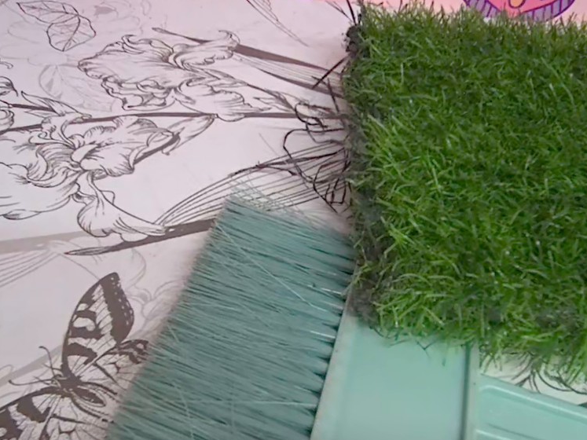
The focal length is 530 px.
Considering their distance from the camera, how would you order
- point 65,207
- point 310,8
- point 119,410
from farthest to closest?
point 310,8 → point 65,207 → point 119,410

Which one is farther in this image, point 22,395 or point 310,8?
point 310,8

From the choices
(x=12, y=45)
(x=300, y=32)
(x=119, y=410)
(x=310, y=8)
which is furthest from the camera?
(x=310, y=8)

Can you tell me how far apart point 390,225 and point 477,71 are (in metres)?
0.116

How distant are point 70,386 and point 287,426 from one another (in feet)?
0.254

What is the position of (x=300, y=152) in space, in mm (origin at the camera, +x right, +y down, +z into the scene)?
(4, -32, 282)

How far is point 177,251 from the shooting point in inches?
8.98

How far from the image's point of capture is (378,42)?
11.13 inches

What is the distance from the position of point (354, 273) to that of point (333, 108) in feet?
0.412

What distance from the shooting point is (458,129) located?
0.762 feet

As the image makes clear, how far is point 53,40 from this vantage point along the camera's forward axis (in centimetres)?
34.0

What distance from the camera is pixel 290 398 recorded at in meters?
0.175

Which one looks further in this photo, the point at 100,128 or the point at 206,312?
the point at 100,128

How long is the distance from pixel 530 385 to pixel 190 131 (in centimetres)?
20.0

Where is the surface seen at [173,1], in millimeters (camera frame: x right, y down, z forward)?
(-84, -140, 386)

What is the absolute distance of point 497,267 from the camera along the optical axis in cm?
18.4

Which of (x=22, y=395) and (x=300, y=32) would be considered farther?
(x=300, y=32)

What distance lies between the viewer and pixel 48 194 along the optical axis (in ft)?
0.810

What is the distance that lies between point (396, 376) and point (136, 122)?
189mm

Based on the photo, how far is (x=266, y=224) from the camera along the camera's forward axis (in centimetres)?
23.0

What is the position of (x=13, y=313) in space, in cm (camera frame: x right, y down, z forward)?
(-10.6, 3.4, 20.1)

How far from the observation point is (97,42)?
13.48 inches

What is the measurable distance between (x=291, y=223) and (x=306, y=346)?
6.0 centimetres
